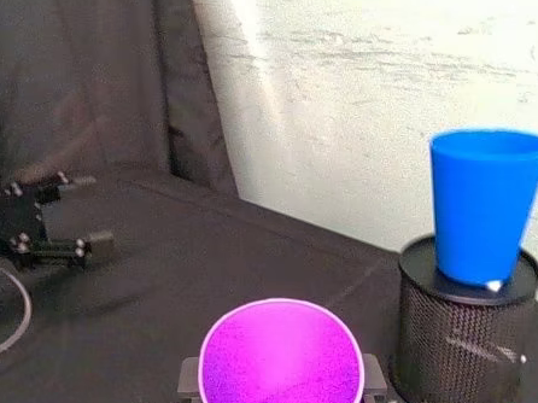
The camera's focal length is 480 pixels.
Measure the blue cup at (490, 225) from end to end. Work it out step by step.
True size ≈ 9.5 cm
Opposite edges: (490, 130), (490, 282)
Size in pixels = 282 − 130 = 152 px
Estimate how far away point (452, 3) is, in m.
0.64
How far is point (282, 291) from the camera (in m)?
0.47
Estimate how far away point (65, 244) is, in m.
0.38
